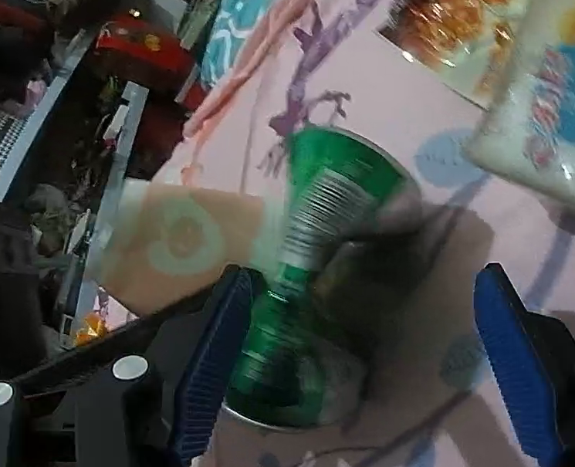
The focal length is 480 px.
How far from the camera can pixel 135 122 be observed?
186.3 cm

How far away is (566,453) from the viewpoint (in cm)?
6.2

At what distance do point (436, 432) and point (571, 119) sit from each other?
107 mm

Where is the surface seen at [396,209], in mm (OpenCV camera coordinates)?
(38, -8, 166)

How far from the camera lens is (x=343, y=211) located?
0.156 metres

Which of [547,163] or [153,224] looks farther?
[153,224]

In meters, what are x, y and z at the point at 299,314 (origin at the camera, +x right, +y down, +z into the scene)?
(0.003, 0.027, 0.155)

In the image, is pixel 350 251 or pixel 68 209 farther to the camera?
pixel 68 209

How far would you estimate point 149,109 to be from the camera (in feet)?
6.747

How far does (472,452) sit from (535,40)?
0.122 meters

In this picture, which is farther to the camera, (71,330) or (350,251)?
(71,330)

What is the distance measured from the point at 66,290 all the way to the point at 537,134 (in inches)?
54.39

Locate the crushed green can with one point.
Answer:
(314, 275)

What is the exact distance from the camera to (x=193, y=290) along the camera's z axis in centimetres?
20.3

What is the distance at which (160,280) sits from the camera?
20.1 cm

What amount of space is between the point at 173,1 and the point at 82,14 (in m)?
0.503

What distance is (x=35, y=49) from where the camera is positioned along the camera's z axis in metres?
1.679

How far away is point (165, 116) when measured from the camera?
210.6cm
